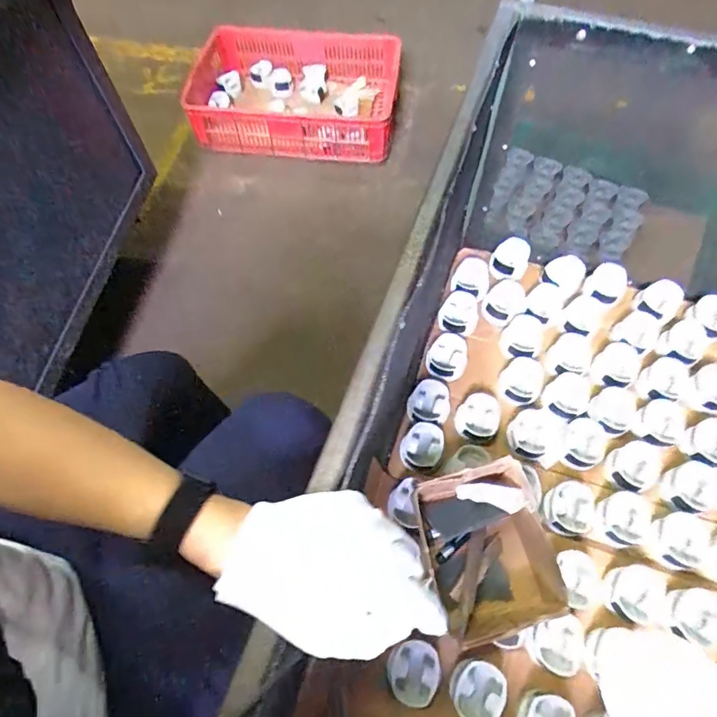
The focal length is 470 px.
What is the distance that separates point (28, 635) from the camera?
1.058ft

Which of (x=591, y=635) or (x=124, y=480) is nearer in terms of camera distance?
(x=124, y=480)

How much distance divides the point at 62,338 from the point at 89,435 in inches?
27.87

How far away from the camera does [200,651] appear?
400 millimetres

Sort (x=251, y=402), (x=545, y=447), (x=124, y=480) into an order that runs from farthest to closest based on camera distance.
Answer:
(x=545, y=447), (x=251, y=402), (x=124, y=480)

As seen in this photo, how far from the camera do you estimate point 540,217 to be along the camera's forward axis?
1281 mm

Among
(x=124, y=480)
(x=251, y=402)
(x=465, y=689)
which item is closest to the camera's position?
(x=124, y=480)

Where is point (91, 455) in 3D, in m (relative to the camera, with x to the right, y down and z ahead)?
(-0.167, 0.061, 0.298)

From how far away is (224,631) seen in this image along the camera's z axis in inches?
16.06

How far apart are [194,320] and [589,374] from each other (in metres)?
1.125

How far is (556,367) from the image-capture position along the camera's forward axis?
0.871 m

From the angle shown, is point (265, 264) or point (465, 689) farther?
point (265, 264)

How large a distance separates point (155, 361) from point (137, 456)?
359mm

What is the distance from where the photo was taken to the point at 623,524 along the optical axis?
757mm

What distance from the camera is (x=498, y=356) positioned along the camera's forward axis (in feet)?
2.959

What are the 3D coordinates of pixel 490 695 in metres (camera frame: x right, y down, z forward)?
(0.178, 0.454, 0.639)

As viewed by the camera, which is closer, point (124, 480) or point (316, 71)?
point (124, 480)

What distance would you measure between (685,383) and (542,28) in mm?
628

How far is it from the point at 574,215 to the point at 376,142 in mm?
599

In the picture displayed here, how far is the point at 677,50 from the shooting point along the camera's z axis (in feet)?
2.048

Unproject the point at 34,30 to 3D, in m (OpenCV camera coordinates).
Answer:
(-0.512, -0.518, 0.750)

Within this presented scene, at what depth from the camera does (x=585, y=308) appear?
36.36 inches

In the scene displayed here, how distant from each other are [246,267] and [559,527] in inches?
43.13
